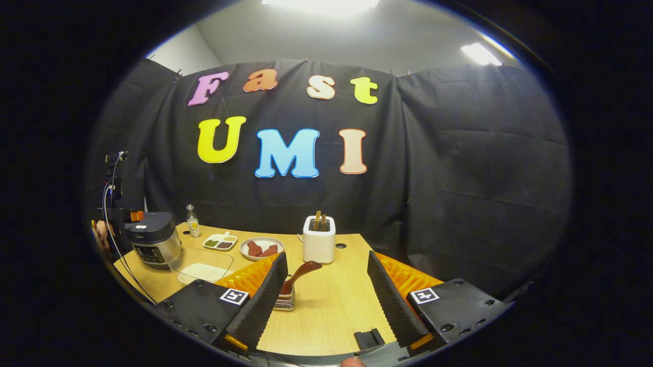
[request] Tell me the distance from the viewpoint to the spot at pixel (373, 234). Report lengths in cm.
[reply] Approx. 102.8 cm.
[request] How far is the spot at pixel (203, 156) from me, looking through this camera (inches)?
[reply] Approx. 30.3 in.
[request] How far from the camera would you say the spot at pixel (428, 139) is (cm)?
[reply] Approx. 84.8 cm.
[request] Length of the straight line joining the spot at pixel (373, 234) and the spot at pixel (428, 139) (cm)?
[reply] Approx. 79.8 cm.
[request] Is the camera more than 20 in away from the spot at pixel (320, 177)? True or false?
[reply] True.
